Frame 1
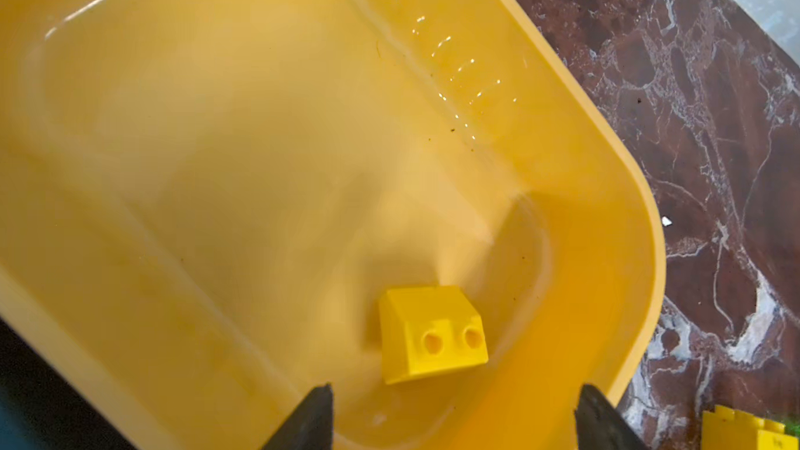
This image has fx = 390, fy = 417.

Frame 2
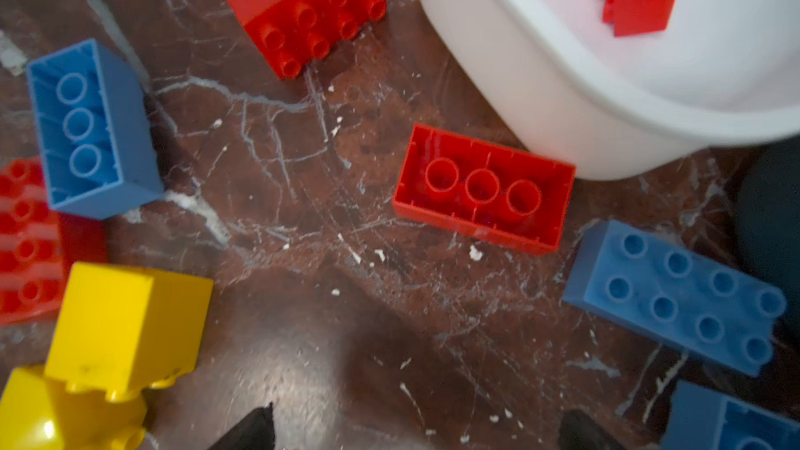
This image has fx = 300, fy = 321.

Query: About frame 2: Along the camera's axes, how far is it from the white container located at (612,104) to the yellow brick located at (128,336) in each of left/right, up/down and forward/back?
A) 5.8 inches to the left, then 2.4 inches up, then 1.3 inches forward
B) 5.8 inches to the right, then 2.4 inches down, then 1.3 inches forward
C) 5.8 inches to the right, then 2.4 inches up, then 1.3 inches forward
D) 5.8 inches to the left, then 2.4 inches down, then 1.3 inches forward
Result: D
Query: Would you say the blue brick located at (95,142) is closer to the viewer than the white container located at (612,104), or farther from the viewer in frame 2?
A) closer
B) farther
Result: B
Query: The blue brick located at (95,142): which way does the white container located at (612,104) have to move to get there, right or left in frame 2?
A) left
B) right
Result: A
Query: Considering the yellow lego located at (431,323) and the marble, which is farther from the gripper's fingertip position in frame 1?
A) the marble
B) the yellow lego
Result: A
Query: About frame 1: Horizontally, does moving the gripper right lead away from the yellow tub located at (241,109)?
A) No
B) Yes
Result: B
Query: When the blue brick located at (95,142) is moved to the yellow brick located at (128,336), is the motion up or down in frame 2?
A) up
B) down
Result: B
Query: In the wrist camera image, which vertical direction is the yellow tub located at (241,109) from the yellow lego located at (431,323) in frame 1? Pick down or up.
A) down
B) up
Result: B
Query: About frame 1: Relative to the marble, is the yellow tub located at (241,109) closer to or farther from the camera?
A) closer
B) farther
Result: A
